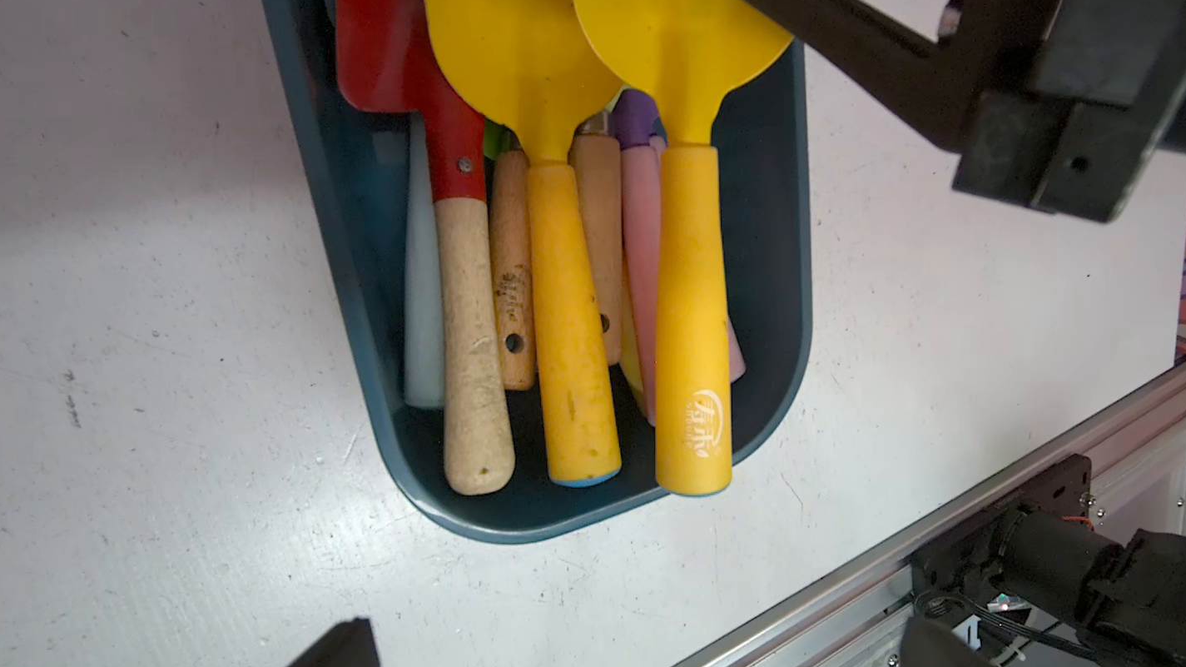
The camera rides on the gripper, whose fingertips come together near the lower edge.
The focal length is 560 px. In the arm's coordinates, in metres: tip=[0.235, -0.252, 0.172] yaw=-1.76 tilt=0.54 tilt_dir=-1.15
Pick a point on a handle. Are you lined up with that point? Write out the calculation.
Handle: at (578, 405)
Where the gripper would land: (502, 460)
Offset right in the picture ≈ 0.023 m
Offset up in the picture ≈ 0.016 m
Picture right, in the arm's axes = (cos(yaw), sin(yaw)) = (cos(-1.76), sin(-1.76)) = (-0.188, -0.982)
Picture up, in the arm's axes = (-sin(yaw), cos(yaw)) = (0.982, -0.188)
Move = offset right × picture right + offset up × picture up = 0.023 × (-0.188, -0.982) + 0.016 × (0.982, -0.188) = (0.011, -0.026) m
Target = tip + move = (0.235, -0.252) + (0.011, -0.026) = (0.246, -0.278) m
Distance to move = √(0.011² + (-0.026)²) = 0.028 m
Lined up (within 0.02 m)? 0.028 ≥ 0.02, so no
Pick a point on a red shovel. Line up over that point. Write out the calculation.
Red shovel: at (389, 75)
Where the gripper would land: (502, 460)
Offset right in the picture ≈ -0.025 m
Offset up in the picture ≈ 0.112 m
Picture right, in the arm's axes = (cos(yaw), sin(yaw)) = (cos(-1.76), sin(-1.76)) = (-0.188, -0.982)
Picture up, in the arm's axes = (-sin(yaw), cos(yaw)) = (0.982, -0.188)
Move = offset right × picture right + offset up × picture up = -0.025 × (-0.188, -0.982) + 0.112 × (0.982, -0.188) = (0.115, 0.003) m
Target = tip + move = (0.235, -0.252) + (0.115, 0.003) = (0.350, -0.249) m
Distance to move = √(0.115² + 0.003²) = 0.115 m
Lined up already (within 0.02 m)? 0.115 ≥ 0.02, so no
